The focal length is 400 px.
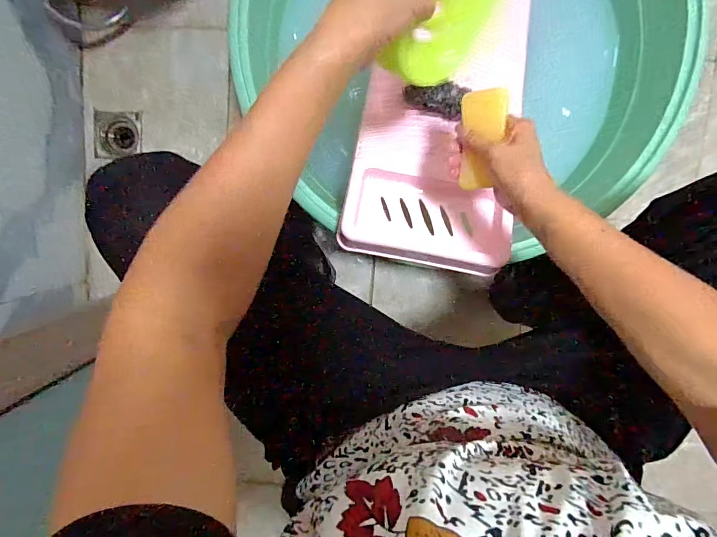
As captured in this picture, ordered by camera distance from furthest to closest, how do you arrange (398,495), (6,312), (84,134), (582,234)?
(84,134) > (6,312) > (582,234) > (398,495)

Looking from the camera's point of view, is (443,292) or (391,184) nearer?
(391,184)

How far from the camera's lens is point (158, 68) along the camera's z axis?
30.67 inches

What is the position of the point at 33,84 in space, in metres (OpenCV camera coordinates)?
(-0.548, -0.311, 0.666)

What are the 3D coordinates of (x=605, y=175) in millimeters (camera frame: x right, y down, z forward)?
(390, -147, 640)

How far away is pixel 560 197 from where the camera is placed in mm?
382

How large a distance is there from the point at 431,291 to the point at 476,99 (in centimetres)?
43.9

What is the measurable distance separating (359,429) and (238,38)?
534 mm

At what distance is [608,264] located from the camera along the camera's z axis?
0.356 meters

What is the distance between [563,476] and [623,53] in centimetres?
69.7

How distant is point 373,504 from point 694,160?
902 mm

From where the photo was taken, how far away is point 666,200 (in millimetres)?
431

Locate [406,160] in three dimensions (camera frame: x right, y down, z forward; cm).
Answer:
(7.1, -15.6, 58.3)

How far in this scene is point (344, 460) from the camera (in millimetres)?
390

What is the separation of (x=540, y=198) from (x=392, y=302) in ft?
1.526

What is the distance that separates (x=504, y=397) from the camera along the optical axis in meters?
0.414

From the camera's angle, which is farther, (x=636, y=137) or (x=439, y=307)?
(x=439, y=307)

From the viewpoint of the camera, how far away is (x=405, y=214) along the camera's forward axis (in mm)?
578

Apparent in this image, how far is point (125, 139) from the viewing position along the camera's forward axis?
2.596ft

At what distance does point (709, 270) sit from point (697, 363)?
5.73 inches

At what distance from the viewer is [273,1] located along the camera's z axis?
1.891 ft

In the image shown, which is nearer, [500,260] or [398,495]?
[398,495]

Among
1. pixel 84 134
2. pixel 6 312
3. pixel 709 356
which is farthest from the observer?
pixel 84 134
